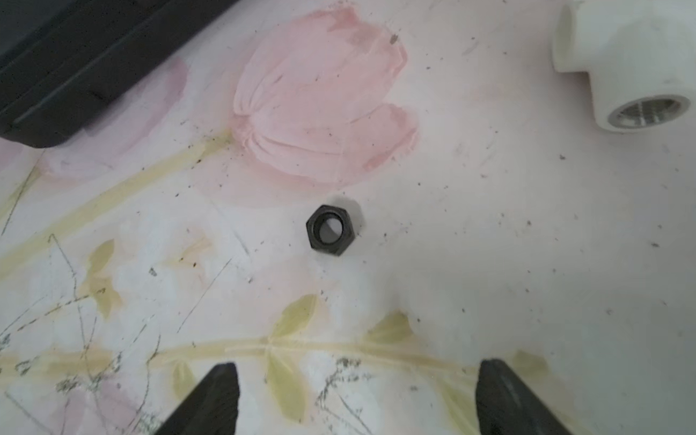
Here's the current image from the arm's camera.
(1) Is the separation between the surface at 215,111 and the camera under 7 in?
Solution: No.
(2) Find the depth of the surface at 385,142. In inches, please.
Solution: About 7.6 in.
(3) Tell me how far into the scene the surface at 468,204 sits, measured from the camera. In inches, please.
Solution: Maybe 7.0 in.
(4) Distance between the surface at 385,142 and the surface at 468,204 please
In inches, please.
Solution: My estimate is 2.1 in.
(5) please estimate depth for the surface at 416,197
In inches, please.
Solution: Maybe 7.2 in.
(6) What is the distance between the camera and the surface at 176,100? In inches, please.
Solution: I'd estimate 8.6 in.
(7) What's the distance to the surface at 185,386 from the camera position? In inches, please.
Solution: Maybe 7.1 in.
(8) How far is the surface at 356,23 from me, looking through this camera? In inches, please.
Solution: I'd say 8.4 in.
